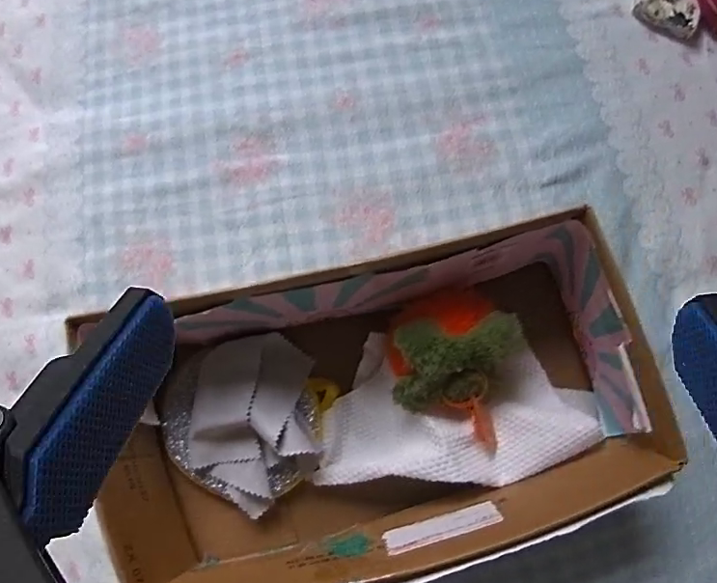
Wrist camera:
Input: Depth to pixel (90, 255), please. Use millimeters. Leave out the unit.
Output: 423
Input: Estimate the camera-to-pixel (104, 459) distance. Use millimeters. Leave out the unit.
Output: 93
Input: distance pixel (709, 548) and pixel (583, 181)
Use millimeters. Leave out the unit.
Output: 302
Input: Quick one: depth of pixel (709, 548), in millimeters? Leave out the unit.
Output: 355
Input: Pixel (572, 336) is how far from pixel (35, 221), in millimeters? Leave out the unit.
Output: 413
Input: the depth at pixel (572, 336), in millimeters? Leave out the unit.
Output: 387
